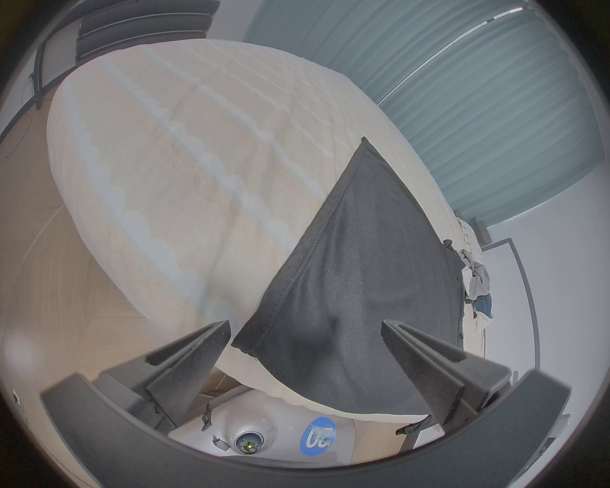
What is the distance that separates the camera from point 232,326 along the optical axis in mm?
96

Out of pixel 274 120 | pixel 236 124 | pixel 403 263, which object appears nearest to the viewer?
pixel 236 124

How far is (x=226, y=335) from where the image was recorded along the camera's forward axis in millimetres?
86

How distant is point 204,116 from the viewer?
0.13 m

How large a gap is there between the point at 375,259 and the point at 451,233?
0.81 metres

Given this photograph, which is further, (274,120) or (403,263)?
(403,263)

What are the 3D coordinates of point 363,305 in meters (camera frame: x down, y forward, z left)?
(0.063, 0.159, -0.061)

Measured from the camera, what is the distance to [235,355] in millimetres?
96

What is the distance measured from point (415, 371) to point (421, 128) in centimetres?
177.8

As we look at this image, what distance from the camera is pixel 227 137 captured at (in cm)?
13.5

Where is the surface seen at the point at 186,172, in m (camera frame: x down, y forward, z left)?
(-0.055, 0.104, 0.091)

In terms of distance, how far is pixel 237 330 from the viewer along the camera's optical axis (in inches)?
3.80

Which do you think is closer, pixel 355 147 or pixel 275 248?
pixel 275 248

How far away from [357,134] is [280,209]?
12.73 inches

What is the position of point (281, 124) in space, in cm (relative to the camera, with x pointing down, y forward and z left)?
(-15.7, 18.5, 3.0)

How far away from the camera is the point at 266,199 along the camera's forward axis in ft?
0.45

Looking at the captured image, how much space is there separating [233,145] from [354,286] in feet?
0.60

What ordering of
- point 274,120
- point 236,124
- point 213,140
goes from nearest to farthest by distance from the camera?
point 213,140, point 236,124, point 274,120

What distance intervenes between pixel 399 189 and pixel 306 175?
0.28m

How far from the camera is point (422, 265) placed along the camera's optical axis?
28.2 cm

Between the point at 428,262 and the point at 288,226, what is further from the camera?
the point at 428,262

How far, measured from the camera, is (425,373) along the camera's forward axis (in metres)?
0.05

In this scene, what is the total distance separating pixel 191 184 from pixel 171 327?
0.327 ft
